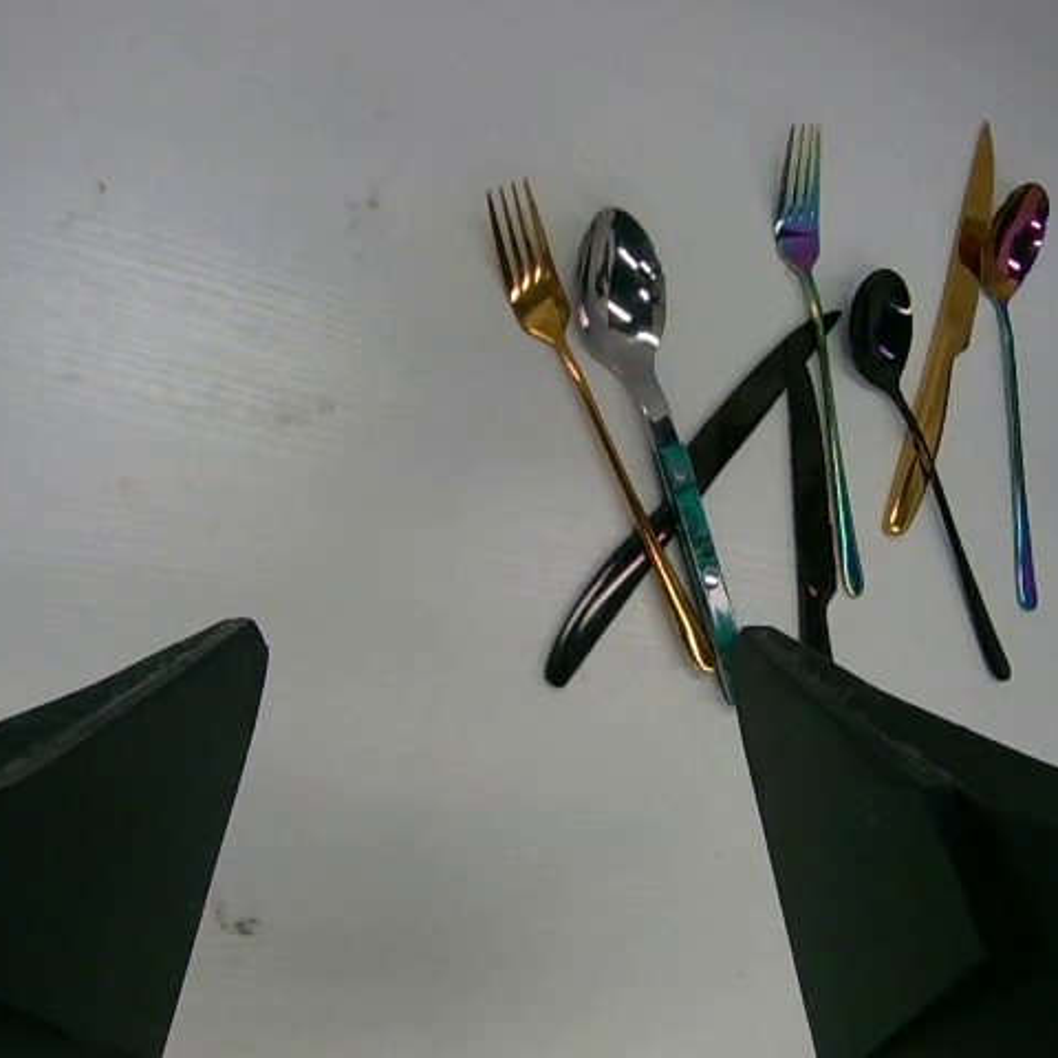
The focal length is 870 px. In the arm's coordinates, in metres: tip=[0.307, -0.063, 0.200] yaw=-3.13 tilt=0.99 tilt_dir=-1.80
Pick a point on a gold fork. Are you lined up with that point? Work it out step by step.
Gold fork: pixel (525, 254)
Spot straight below the gripper: (346, 618)
Error right in the picture ≈ 0.066 m
Error up in the picture ≈ 0.145 m
Picture right, in the arm's axes = (cos(yaw), sin(yaw)) = (cos(-3.13), sin(-3.13)) = (-1.000, -0.012)
Picture up, in the arm's axes = (-sin(yaw), cos(yaw)) = (0.012, -1.000)
Move = error right × picture right + error up × picture up = 0.066 × (-1.000, -0.012) + 0.145 × (0.012, -1.000) = (-0.064, -0.146) m
Target = tip + move = (0.307, -0.063) + (-0.064, -0.146) = (0.243, -0.209) m
Distance to move = √((-0.064)² + (-0.146)²) = 0.159 m
Lined up (within 0.02 m)? 0.159 ≥ 0.02, so no
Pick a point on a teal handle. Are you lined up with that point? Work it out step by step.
Teal handle: pixel (673, 457)
Spot straight below the gripper: (346, 618)
Error right in the picture ≈ 0.128 m
Error up in the picture ≈ 0.067 m
Picture right, in the arm's axes = (cos(yaw), sin(yaw)) = (cos(-3.13), sin(-3.13)) = (-1.000, -0.012)
Picture up, in the arm's axes = (-sin(yaw), cos(yaw)) = (0.012, -1.000)
Move = error right × picture right + error up × picture up = 0.128 × (-1.000, -0.012) + 0.067 × (0.012, -1.000) = (-0.127, -0.069) m
Target = tip + move = (0.307, -0.063) + (-0.127, -0.069) = (0.180, -0.132) m
Distance to move = √((-0.127)² + (-0.069)²) = 0.145 m
Lined up (within 0.02 m)? 0.145 ≥ 0.02, so no
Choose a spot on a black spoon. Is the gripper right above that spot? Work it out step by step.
Black spoon: pixel (878, 331)
Spot straight below the gripper: (346, 618)
Error right in the picture ≈ 0.227 m
Error up in the picture ≈ 0.127 m
Picture right, in the arm's axes = (cos(yaw), sin(yaw)) = (cos(-3.13), sin(-3.13)) = (-1.000, -0.012)
Picture up, in the arm's axes = (-sin(yaw), cos(yaw)) = (0.012, -1.000)
Move = error right × picture right + error up × picture up = 0.227 × (-1.000, -0.012) + 0.127 × (0.012, -1.000) = (-0.225, -0.130) m
Target = tip + move = (0.307, -0.063) + (-0.225, -0.130) = (0.082, -0.193) m
Distance to move = √((-0.225)² + (-0.130)²) = 0.260 m
Lined up (within 0.02 m)? 0.260 ≥ 0.02, so no
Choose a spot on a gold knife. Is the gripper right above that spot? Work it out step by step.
Gold knife: pixel (962, 287)
Spot straight below the gripper: (346, 618)
Error right in the picture ≈ 0.291 m
Error up in the picture ≈ 0.161 m
Picture right, in the arm's axes = (cos(yaw), sin(yaw)) = (cos(-3.13), sin(-3.13)) = (-1.000, -0.012)
Picture up, in the arm's axes = (-sin(yaw), cos(yaw)) = (0.012, -1.000)
Move = error right × picture right + error up × picture up = 0.291 × (-1.000, -0.012) + 0.161 × (0.012, -1.000) = (-0.289, -0.164) m
Target = tip + move = (0.307, -0.063) + (-0.289, -0.164) = (0.018, -0.227) m
Distance to move = √((-0.289)² + (-0.164)²) = 0.332 m
Lined up (within 0.02 m)? 0.332 ≥ 0.02, so no
